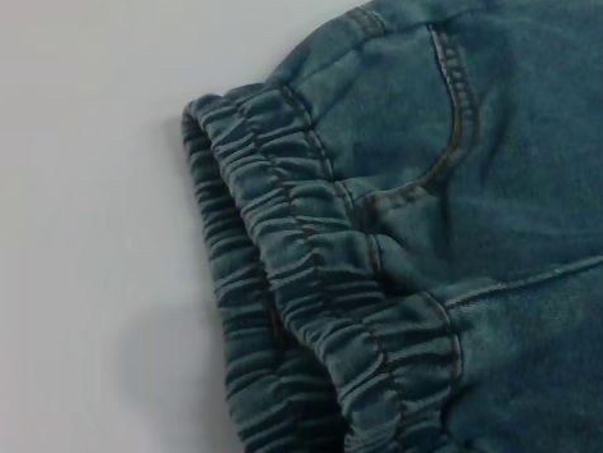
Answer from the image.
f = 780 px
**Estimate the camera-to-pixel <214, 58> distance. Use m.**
0.326 m

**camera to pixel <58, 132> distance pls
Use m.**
0.303 m

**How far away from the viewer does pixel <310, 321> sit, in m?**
0.251 m

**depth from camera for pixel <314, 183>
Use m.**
0.285 m

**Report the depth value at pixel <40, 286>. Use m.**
0.273 m

